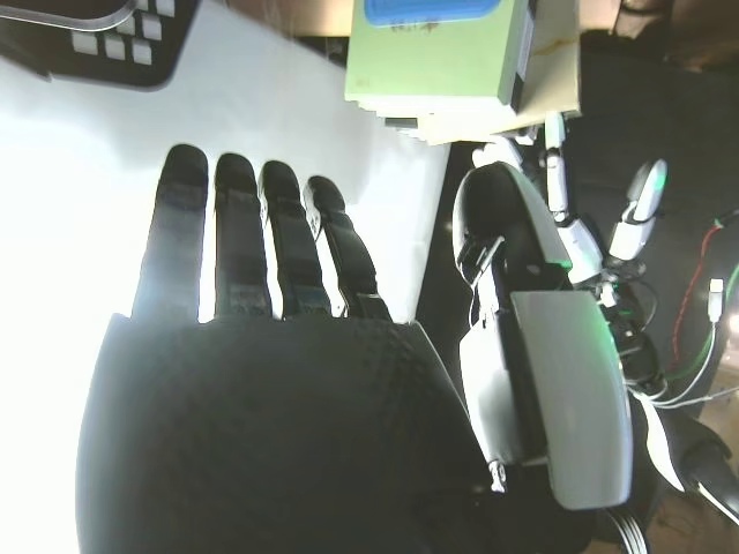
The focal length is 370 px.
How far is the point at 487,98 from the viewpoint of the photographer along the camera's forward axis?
1.110 ft

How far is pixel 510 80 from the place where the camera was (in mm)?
352
